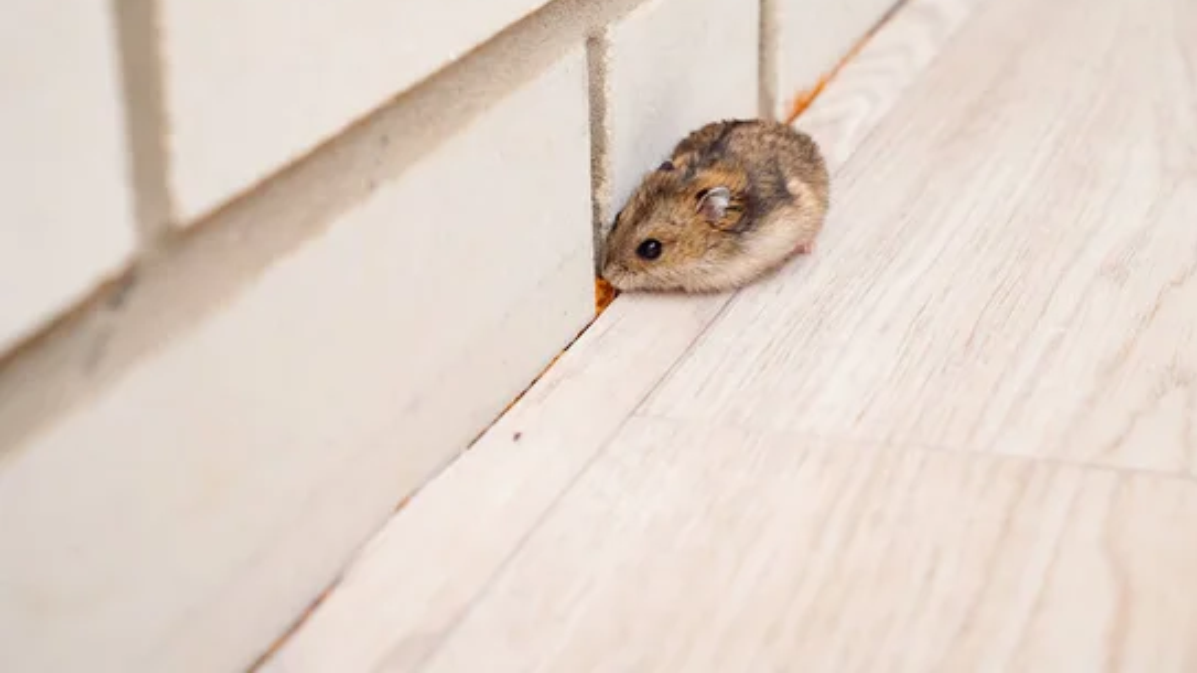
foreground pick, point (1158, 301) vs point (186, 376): Point (186, 376)
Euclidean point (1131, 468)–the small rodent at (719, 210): 164 millimeters
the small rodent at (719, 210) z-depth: 802 millimeters
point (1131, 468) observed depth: 687 millimeters
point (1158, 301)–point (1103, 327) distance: 23 millimeters
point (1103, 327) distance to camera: 761 millimeters
